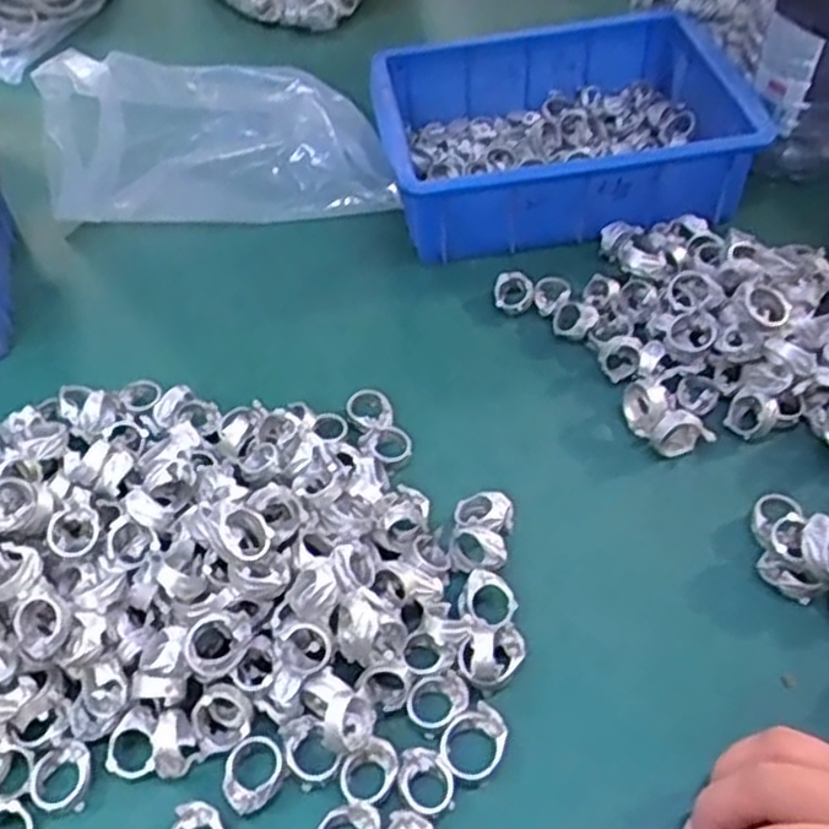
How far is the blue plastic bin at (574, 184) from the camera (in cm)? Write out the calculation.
Edge pixels: (387, 159), (764, 105)
Real span ≈ 27.4 cm
Apparent span = √((764 − 387)² + (159 − 105)²) = 381 px
Focal length ≈ 880 px
Depth = focal length × real span ÷ apparent span = 880 × 27.4 ÷ 381 = 63.3 cm
